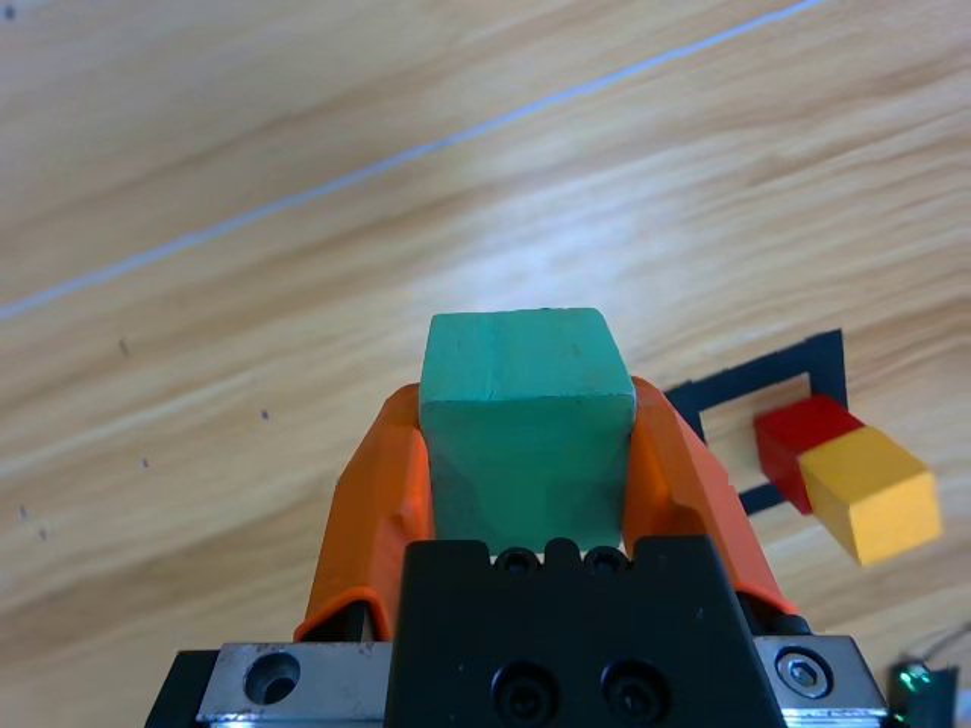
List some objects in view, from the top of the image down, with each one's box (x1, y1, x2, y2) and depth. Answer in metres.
1. red cube: [754, 396, 863, 514]; 0.309 m
2. yellow cube: [798, 426, 942, 566]; 0.253 m

